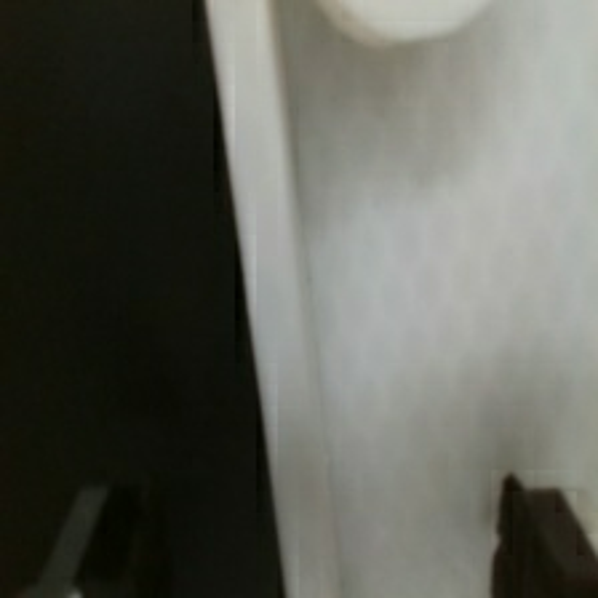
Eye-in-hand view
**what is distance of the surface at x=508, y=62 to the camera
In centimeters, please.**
7.6

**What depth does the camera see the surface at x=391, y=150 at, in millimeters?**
79

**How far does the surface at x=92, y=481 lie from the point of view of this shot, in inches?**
3.7

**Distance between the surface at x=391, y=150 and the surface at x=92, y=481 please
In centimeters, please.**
7.5

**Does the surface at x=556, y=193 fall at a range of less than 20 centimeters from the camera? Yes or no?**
Yes.

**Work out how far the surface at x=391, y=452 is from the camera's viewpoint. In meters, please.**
0.090

